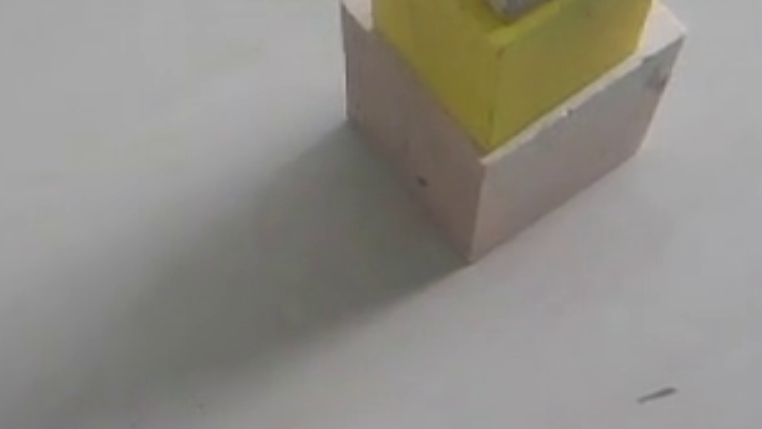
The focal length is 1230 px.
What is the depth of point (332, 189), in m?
0.469
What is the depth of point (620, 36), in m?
0.371
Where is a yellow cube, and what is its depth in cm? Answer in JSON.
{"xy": [497, 74], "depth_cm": 34.0}
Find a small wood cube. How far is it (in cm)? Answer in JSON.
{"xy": [482, 199], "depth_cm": 40.9}
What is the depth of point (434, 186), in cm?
43.7
